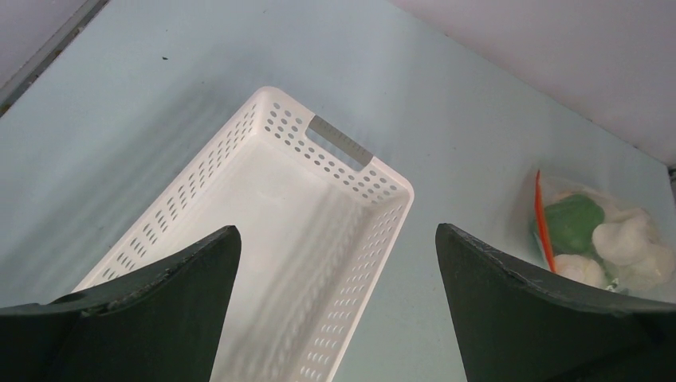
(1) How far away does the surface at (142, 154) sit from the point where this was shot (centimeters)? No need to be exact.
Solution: 38 cm
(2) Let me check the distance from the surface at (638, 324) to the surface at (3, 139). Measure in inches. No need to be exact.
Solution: 19 in
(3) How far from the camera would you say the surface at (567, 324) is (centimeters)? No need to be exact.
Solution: 6 cm
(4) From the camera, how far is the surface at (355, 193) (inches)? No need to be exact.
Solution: 17 in
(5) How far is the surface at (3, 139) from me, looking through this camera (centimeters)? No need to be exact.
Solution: 33 cm
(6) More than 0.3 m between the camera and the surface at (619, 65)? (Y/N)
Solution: Y
